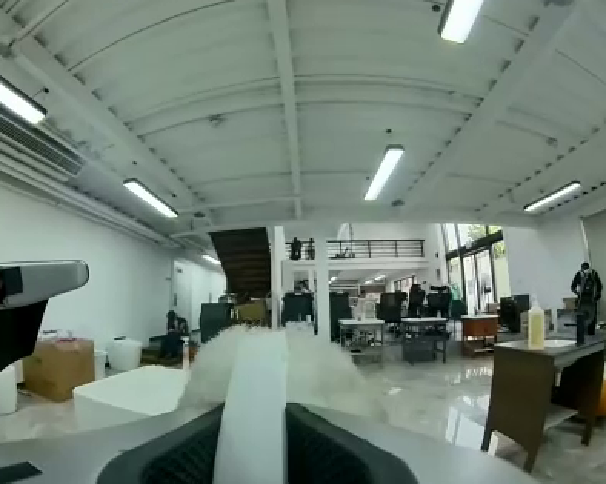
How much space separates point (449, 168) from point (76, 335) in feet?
18.832

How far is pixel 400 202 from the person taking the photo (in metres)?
3.428

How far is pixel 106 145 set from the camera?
81.34 inches

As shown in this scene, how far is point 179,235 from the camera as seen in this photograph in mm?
4392

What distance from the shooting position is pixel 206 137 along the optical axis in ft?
7.872

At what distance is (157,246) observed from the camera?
475.7cm

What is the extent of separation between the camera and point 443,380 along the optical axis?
2.643 metres

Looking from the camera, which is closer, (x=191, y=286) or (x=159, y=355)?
(x=159, y=355)

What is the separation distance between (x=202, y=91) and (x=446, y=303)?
517.2cm

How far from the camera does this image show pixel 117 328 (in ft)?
10.372

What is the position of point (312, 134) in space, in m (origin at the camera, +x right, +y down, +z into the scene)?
(0.129, -1.186, 2.563)

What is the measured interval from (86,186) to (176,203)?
1.475 m

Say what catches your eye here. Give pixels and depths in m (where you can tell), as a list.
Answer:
- bathtub [139, 395]: 0.863 m
- handle [253, 460]

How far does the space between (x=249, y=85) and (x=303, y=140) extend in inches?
36.53

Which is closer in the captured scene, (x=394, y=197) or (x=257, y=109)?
(x=257, y=109)

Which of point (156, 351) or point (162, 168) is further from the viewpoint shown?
point (156, 351)

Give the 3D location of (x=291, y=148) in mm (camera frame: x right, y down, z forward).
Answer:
(-108, -1030, 2555)

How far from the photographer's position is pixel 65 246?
239.3cm
